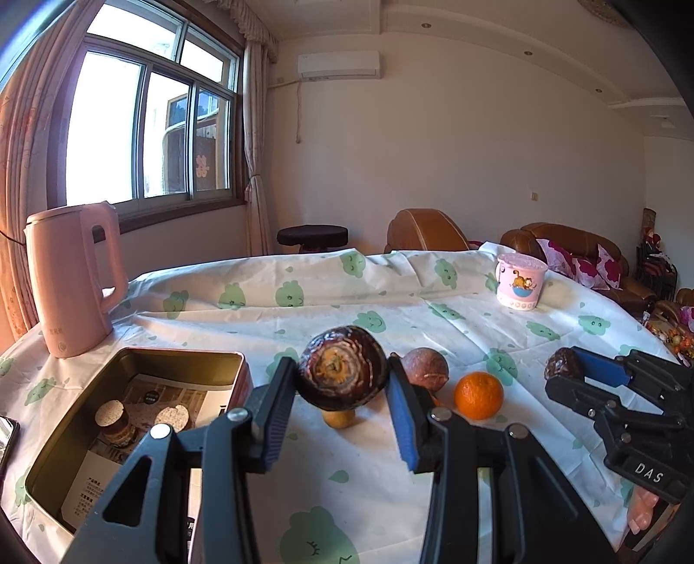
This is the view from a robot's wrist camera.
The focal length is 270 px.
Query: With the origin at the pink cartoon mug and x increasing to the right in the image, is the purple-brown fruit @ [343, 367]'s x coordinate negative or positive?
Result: negative
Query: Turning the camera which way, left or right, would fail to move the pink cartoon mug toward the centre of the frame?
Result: left
